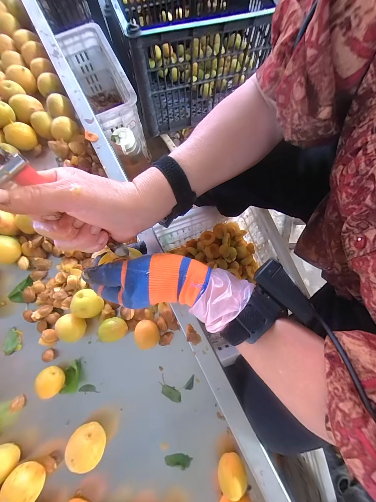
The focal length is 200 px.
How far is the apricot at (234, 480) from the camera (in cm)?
27.5
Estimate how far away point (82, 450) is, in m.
0.263
